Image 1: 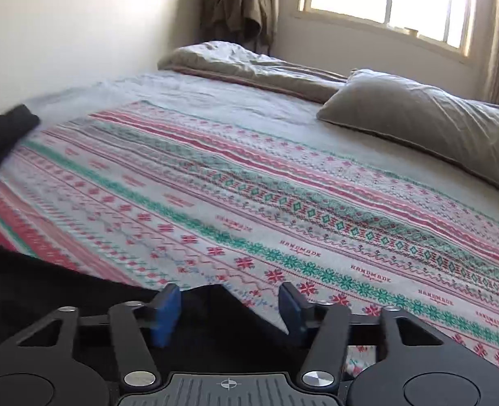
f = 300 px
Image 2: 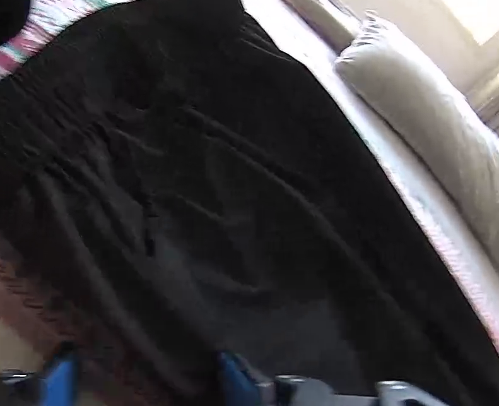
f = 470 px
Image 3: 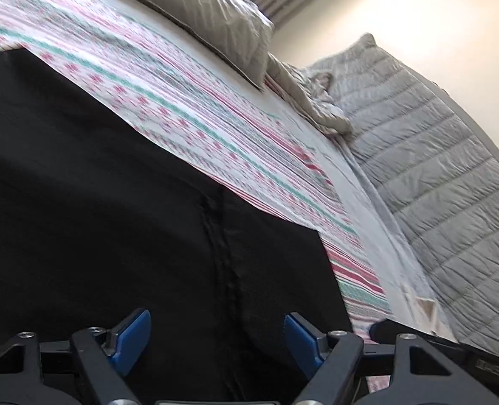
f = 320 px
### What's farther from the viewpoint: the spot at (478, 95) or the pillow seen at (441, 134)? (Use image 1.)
The spot at (478, 95)

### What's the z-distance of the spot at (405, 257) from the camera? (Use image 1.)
0.280 meters

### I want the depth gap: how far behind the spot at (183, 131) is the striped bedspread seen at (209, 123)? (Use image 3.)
0.084 meters

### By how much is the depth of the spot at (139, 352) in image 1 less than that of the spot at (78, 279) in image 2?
0.090 meters

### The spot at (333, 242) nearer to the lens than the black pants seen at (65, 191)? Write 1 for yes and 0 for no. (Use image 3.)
0

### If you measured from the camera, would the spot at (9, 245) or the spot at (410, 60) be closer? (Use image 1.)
The spot at (9, 245)

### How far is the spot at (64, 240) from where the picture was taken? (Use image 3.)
0.139 meters

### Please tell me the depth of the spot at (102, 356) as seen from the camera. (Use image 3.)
0.074 meters

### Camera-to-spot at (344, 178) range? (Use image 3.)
1.118 meters

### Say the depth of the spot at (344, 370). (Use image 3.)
0.073 meters

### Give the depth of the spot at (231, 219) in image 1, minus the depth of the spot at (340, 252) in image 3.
-0.236 meters

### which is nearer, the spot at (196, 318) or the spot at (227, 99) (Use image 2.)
The spot at (196, 318)

